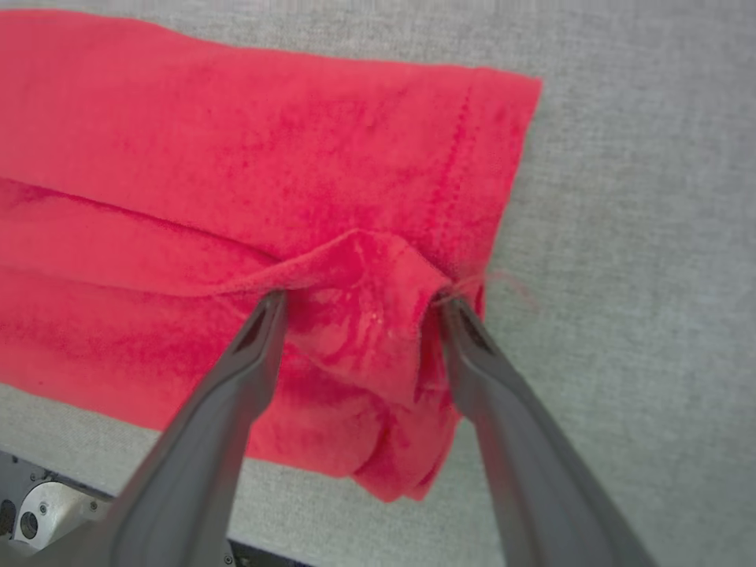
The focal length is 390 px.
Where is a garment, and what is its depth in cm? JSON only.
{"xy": [123, 172], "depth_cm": 11.9}
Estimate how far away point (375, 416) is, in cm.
11.6
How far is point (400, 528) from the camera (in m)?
0.124
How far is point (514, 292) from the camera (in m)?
0.114
